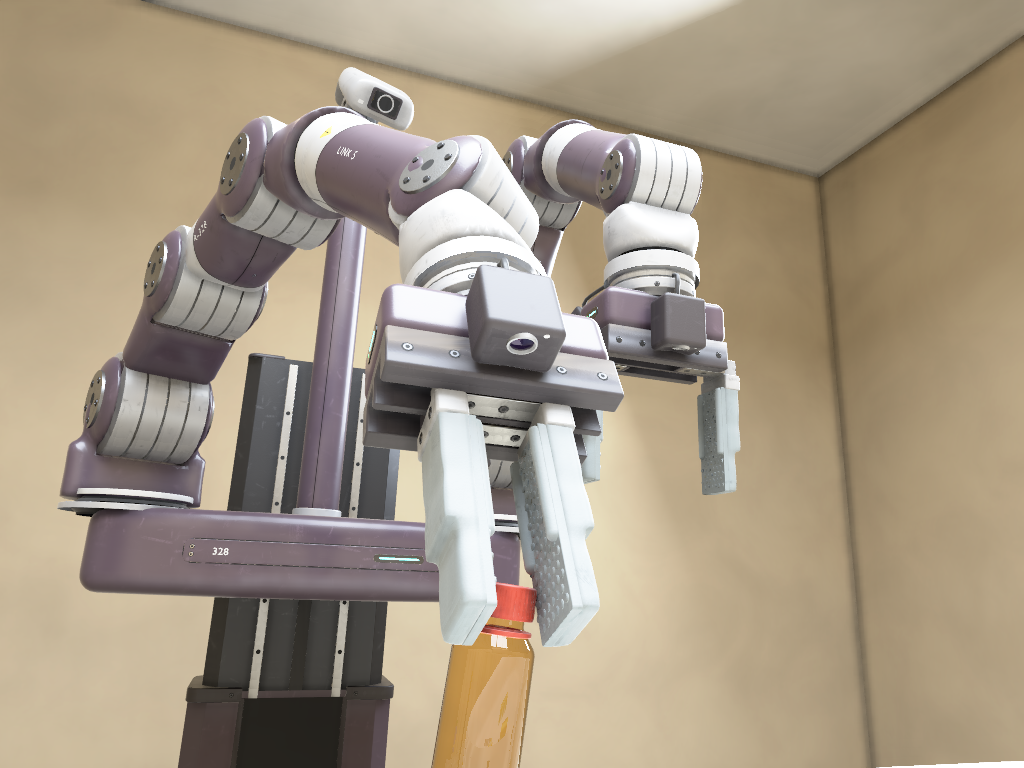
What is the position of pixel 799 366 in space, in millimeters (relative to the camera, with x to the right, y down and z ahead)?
(1024, -62, 2487)

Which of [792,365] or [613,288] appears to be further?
[792,365]

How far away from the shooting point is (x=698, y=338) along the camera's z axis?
46.6 centimetres

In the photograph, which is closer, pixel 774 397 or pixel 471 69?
pixel 471 69

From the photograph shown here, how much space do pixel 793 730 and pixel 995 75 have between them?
206.1cm

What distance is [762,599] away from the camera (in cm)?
220.9

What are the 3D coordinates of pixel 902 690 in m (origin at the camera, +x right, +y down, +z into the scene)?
(1.188, 0.932, 2.123)

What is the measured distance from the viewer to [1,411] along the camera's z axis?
1.649 metres

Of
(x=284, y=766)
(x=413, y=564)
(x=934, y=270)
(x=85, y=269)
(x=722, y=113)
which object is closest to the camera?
(x=413, y=564)

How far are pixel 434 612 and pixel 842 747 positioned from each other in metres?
1.380

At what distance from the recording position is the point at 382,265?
2.054m

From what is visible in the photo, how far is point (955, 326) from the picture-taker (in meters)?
2.102

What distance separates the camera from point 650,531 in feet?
7.009

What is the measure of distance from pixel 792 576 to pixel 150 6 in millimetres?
2608

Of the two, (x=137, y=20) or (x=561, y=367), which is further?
(x=137, y=20)

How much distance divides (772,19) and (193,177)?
1.690 m

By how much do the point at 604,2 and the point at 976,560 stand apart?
187.5 centimetres

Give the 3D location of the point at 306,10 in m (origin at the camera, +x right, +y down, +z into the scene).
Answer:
(-0.594, -1.079, 2.017)

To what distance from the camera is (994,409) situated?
6.417 ft

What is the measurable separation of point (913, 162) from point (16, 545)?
2.801 metres

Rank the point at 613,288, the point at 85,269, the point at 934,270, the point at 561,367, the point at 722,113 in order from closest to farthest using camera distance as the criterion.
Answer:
1. the point at 561,367
2. the point at 613,288
3. the point at 85,269
4. the point at 934,270
5. the point at 722,113

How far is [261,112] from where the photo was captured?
2.044 metres

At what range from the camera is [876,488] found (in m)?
2.304
